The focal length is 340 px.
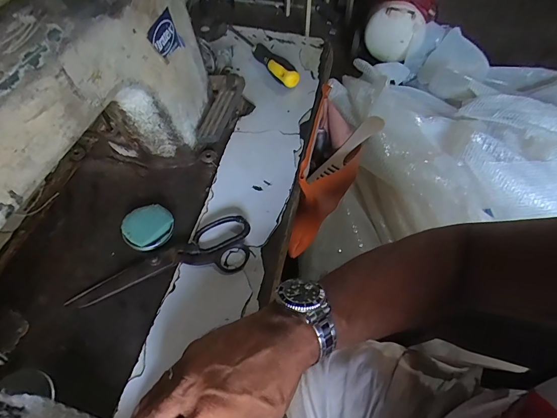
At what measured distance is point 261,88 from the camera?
511 mm

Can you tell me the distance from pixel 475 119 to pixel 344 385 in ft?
3.512

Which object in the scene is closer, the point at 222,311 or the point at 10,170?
the point at 10,170

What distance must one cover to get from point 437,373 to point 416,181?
57.3 centimetres

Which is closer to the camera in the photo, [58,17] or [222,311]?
[58,17]

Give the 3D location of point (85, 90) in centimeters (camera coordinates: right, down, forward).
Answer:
(-14.3, -8.7, 25.4)

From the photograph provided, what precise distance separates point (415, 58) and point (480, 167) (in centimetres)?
74.0

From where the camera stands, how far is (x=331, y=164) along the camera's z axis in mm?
540

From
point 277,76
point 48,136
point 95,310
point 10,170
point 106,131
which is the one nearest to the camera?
point 10,170

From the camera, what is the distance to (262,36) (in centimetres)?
60.1

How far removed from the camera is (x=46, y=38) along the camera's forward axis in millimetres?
224

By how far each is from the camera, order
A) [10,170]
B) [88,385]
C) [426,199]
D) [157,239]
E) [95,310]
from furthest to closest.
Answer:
[426,199], [157,239], [95,310], [88,385], [10,170]

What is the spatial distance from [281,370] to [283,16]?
223.7 cm

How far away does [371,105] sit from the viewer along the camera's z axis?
3.608ft

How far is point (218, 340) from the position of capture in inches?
10.58

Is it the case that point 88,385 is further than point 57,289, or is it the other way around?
point 57,289

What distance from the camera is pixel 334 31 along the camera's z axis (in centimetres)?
224.3

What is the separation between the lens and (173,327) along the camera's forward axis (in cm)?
33.2

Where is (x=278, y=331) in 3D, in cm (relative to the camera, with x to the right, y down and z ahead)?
(0.0, 9.6, 27.0)

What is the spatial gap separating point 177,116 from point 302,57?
287mm

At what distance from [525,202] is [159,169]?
41.75 inches

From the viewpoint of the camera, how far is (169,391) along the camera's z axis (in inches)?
9.42

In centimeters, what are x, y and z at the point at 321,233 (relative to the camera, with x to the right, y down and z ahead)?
(11.6, 6.7, 93.0)
